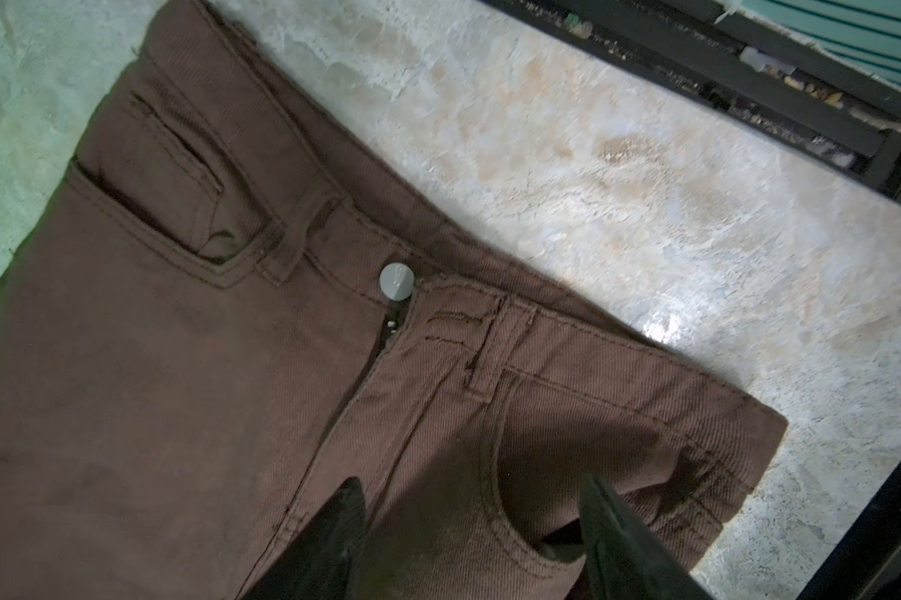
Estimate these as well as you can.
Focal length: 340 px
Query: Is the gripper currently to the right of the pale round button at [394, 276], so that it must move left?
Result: Yes
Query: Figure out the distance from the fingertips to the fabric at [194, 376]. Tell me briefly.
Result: 17.5 centimetres away.
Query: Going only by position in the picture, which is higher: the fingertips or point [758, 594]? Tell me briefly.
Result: In the picture, the fingertips appear higher than point [758, 594].
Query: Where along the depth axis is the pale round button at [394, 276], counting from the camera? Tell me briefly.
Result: Looks like 16.7 centimetres.
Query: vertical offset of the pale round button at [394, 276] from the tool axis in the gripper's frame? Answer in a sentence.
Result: Go 2.2 centimetres up.
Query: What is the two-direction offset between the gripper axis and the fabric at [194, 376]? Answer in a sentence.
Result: You'd move 14.8 centimetres left and 3.0 centimetres down.
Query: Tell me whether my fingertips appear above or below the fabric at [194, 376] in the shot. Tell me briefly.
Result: In the shot, the fingertips are below the fabric at [194, 376].
